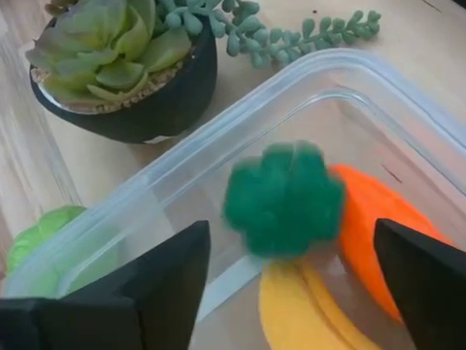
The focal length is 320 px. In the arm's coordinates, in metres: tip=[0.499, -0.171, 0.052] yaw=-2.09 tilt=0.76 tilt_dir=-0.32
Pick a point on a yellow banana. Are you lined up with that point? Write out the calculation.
Yellow banana: at (306, 306)
Going straight down, the gripper lands at: (297, 238)
Error right in the image ≈ 0.001 m
Error up in the image ≈ -0.025 m
Image right, in the arm's axes = (cos(yaw), sin(yaw)) = (cos(-2.09), sin(-2.09)) = (-0.496, -0.868)
Image up, in the arm's axes = (-sin(yaw), cos(yaw)) = (0.868, -0.496)
Move = error right × image right + error up × image up = 0.001 × (-0.496, -0.868) + (-0.025) × (0.868, -0.496) = (-0.022, 0.012) m
Goal = tip + move = (0.499, -0.171) + (-0.022, 0.012) = (0.477, -0.159) m
Distance to move = √((-0.022)² + 0.012²) = 0.025 m
Lined up (within 0.02 m)? 0.025 ≥ 0.02, so no
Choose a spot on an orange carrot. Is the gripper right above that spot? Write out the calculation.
Orange carrot: at (361, 216)
Going straight down, the gripper lands at: (297, 238)
Error right in the image ≈ 0.025 m
Error up in the image ≈ 0.010 m
Image right, in the arm's axes = (cos(yaw), sin(yaw)) = (cos(-2.09), sin(-2.09)) = (-0.496, -0.868)
Image up, in the arm's axes = (-sin(yaw), cos(yaw)) = (0.868, -0.496)
Move = error right × image right + error up × image up = 0.025 × (-0.496, -0.868) + 0.010 × (0.868, -0.496) = (-0.004, -0.027) m
Goal = tip + move = (0.499, -0.171) + (-0.004, -0.027) = (0.495, -0.198) m
Distance to move = √((-0.004)² + (-0.027)²) = 0.027 m
Lined up (within 0.02 m)? 0.027 ≥ 0.02, so no
